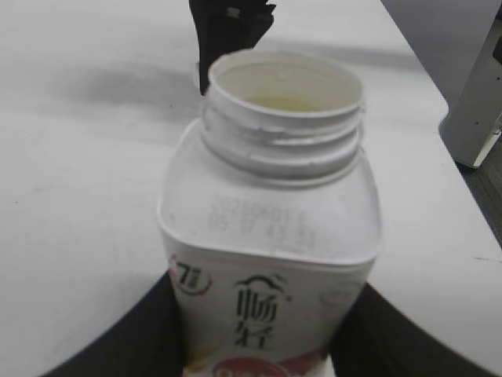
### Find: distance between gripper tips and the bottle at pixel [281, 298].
Around 38 millimeters, I'd say.

